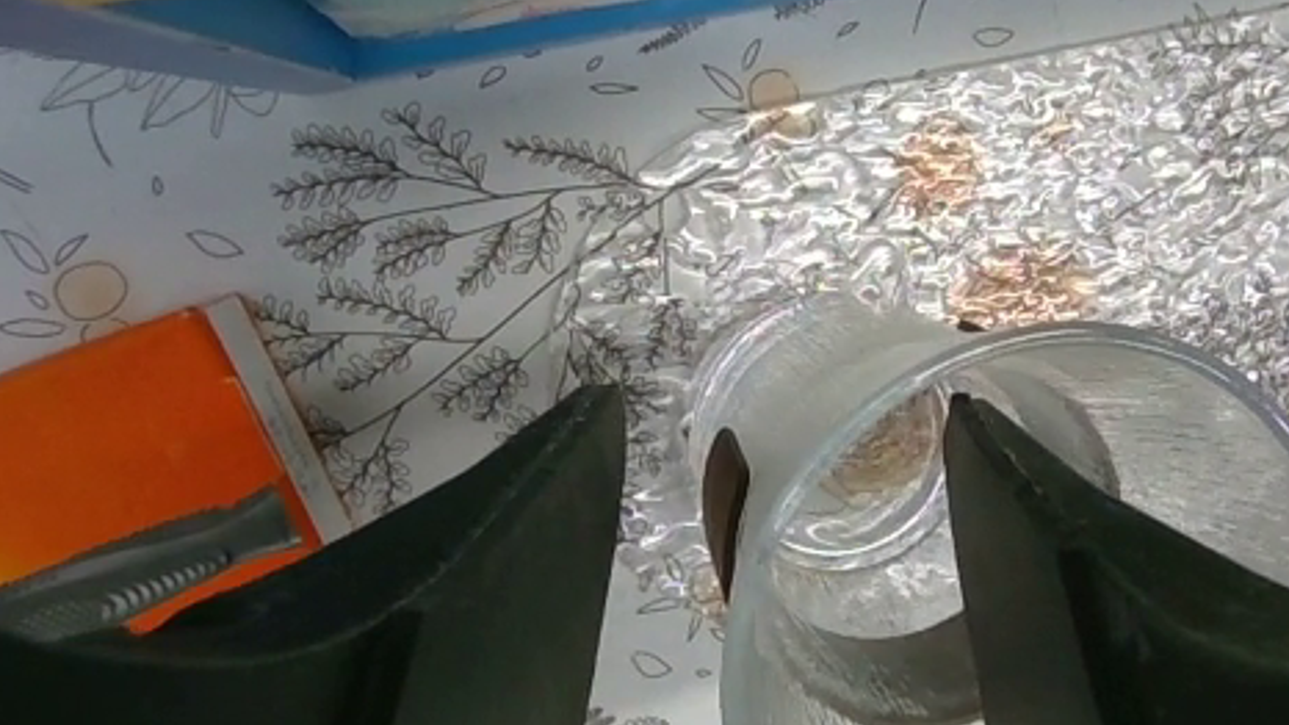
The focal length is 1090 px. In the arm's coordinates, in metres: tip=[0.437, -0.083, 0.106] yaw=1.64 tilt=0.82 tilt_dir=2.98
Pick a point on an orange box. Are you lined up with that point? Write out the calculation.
Orange box: at (112, 474)
Where the gripper would land if it went straight down: (696, 337)
Error right in the picture ≈ -0.108 m
Error up in the picture ≈ -0.020 m
Picture right, in the arm's axes = (cos(yaw), sin(yaw)) = (cos(1.64), sin(1.64)) = (-0.069, 0.998)
Picture up, in the arm's axes = (-sin(yaw), cos(yaw)) = (-0.998, -0.069)
Move = error right · picture right + error up · picture up = -0.108 · (-0.069, 0.998) + (-0.020) · (-0.998, -0.069) = (0.027, -0.106) m
Target = tip + move = (0.437, -0.083) + (0.027, -0.106) = (0.464, -0.189) m
Distance to move = √(0.027² + (-0.106)²) = 0.109 m
Lined up (within 0.02 m)? 0.109 ≥ 0.02, so no
